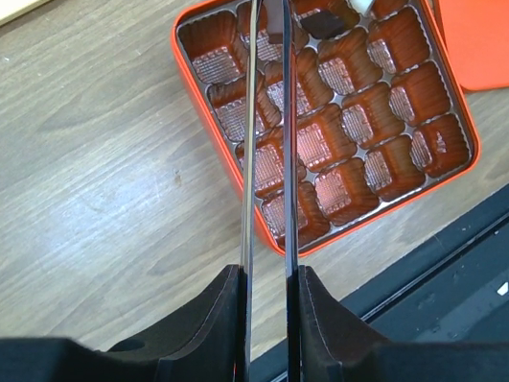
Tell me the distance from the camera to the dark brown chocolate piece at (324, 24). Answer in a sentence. The dark brown chocolate piece at (324, 24) lies at roughly 11 inches from the camera.
